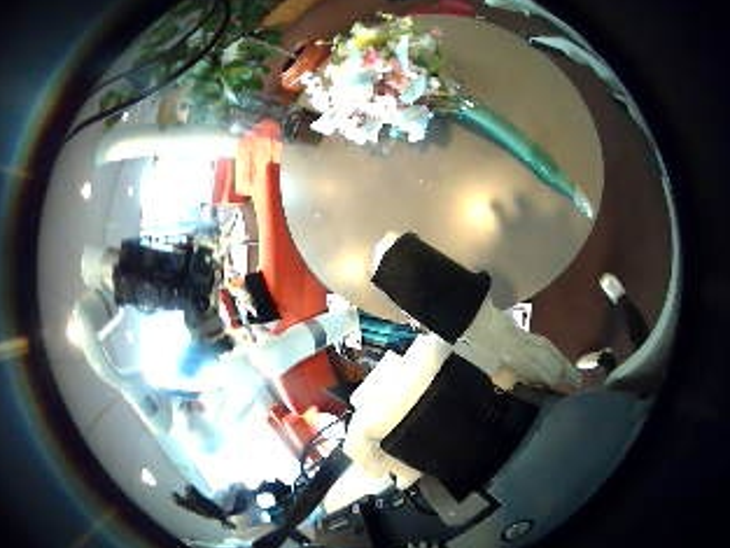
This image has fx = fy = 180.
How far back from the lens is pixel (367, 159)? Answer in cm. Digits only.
35.4
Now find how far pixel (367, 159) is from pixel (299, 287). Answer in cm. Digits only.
101.9
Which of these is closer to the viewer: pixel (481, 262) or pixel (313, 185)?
pixel (481, 262)
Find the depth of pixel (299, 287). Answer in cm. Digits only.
118.7
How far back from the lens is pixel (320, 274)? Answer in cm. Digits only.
52.5
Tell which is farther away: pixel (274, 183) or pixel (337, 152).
pixel (274, 183)
